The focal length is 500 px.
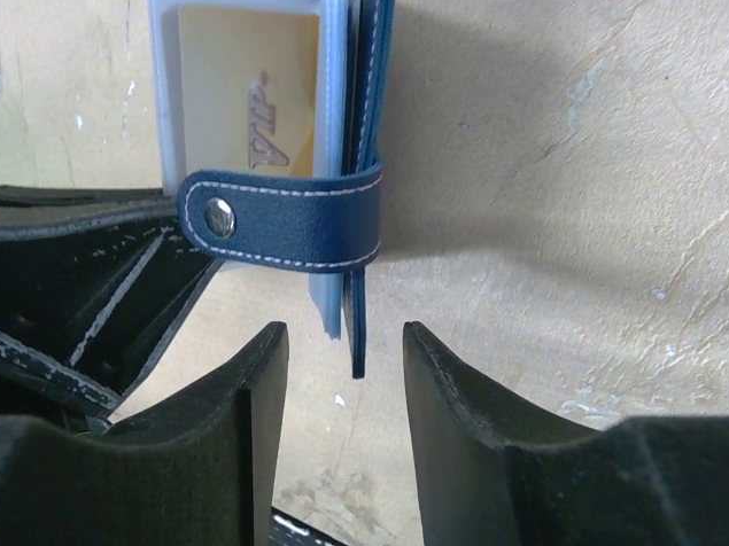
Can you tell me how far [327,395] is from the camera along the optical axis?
242 mm

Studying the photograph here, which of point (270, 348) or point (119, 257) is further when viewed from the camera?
point (119, 257)

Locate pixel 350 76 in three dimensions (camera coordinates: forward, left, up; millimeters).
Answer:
(110, 3, 43)

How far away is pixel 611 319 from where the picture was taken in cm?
16.2

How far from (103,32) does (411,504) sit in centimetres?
27.4

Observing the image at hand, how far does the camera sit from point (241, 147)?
162 millimetres

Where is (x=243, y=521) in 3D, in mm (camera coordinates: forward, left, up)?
(82, 20, -42)

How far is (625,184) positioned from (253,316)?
17.5 centimetres

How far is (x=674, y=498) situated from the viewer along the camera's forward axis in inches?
1.24

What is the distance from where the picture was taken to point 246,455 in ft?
0.272

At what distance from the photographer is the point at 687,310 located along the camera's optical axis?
0.150m

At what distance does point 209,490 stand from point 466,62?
14.5cm

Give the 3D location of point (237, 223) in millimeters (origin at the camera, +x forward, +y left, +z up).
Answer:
(115, 30, 12)

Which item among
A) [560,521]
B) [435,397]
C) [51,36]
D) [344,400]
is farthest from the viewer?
[51,36]

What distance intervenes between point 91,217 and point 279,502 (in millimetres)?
219

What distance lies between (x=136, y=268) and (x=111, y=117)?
146 mm

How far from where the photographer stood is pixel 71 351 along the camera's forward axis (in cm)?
14.4

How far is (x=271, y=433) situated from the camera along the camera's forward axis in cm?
11.1

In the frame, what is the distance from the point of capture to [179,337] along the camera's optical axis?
0.292 m

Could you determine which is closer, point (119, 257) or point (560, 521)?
point (560, 521)

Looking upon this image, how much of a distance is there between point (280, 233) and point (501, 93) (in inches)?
3.53

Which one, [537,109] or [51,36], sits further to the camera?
[51,36]

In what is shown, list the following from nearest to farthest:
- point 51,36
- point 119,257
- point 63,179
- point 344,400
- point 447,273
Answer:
point 119,257 → point 447,273 → point 344,400 → point 51,36 → point 63,179
